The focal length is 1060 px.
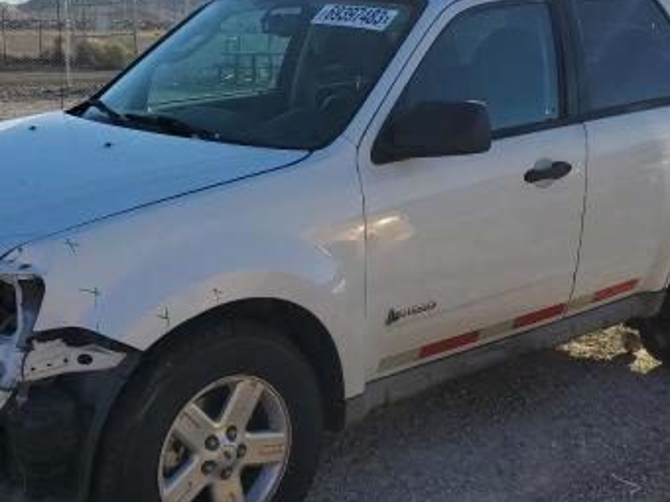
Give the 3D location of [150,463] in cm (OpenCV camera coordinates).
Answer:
(-56, 64, 317)

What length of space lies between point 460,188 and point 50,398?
68.9 inches

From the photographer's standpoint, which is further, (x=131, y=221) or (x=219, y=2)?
(x=219, y=2)

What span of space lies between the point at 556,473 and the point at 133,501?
197cm

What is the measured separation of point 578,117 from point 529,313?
2.79 ft

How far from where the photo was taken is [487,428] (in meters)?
4.82

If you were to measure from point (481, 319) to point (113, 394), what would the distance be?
1.74 m

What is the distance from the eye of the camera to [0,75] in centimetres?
2306

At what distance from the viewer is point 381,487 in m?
4.23

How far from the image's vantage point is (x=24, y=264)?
2938 millimetres

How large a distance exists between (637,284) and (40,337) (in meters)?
3.05

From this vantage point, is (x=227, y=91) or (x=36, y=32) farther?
(x=36, y=32)

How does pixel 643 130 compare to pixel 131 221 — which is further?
pixel 643 130

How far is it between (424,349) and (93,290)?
1.52 m

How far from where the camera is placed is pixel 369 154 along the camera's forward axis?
3.74 meters

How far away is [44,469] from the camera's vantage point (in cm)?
302

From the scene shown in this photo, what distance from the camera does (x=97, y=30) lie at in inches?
996

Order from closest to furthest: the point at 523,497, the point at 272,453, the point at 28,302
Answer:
the point at 28,302, the point at 272,453, the point at 523,497

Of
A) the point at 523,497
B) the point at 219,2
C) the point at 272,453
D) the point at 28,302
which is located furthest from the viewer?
the point at 219,2

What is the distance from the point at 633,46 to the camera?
489 centimetres

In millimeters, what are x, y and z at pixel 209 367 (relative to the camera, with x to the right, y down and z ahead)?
(-386, 358, 3258)

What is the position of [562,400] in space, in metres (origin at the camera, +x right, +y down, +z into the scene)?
(1.09, 0.72, 5.17)

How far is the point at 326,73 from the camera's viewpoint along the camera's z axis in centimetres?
414
